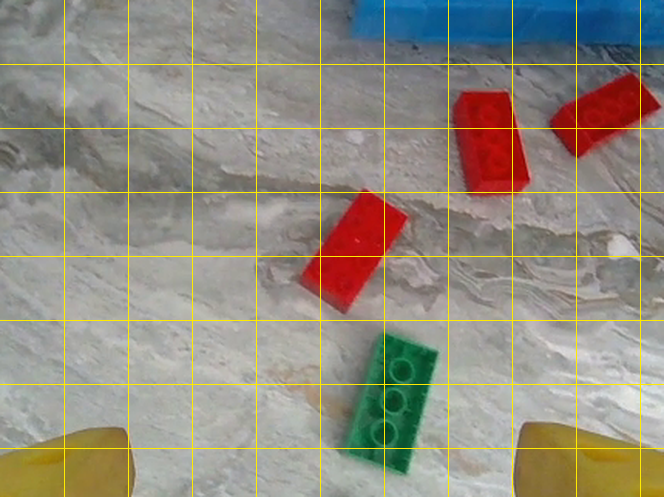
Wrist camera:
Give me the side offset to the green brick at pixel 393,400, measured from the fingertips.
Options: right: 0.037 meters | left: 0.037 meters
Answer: right: 0.037 meters
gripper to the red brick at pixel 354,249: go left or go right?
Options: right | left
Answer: right
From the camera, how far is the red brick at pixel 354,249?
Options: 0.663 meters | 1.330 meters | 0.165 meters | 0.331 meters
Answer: 0.331 meters
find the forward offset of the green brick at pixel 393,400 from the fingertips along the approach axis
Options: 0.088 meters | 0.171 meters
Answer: 0.171 meters
